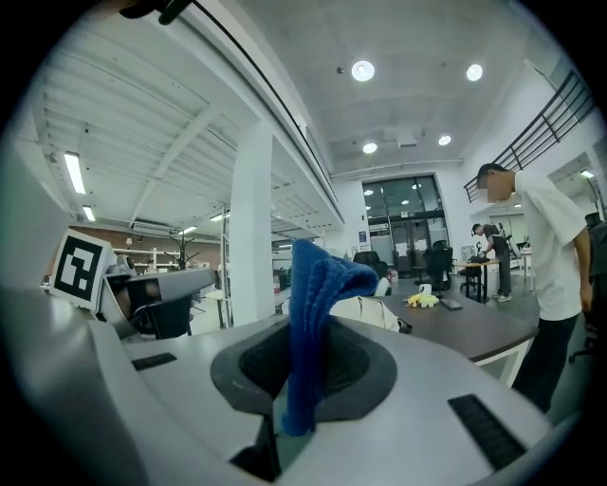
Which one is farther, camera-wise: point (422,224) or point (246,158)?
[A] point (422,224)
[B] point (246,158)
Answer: A
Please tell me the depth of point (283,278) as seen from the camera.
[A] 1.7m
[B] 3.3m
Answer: A
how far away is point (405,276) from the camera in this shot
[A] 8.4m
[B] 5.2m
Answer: B
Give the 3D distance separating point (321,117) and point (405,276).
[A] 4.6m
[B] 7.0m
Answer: B
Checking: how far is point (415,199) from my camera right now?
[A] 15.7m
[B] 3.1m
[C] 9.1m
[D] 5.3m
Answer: D
